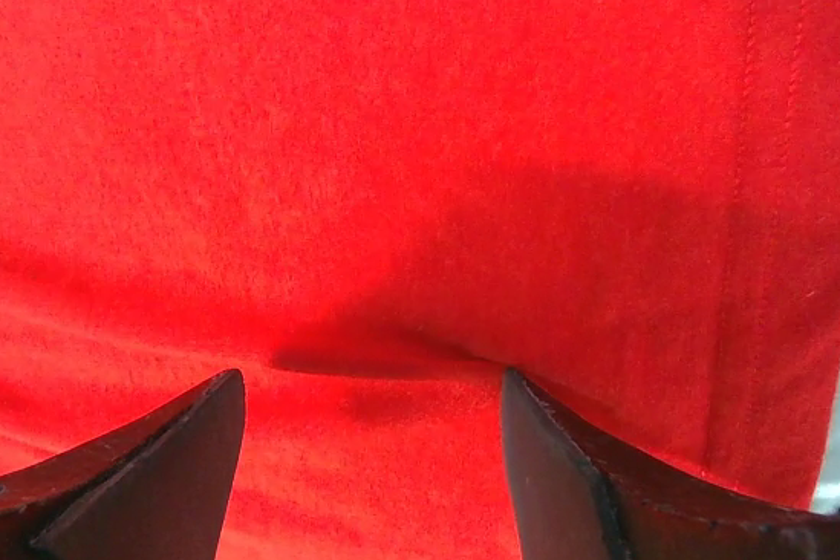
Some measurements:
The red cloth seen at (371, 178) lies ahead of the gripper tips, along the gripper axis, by 2.8 centimeters.
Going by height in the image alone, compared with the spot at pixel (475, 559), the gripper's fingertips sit higher.
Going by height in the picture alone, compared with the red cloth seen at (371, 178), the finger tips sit lower.
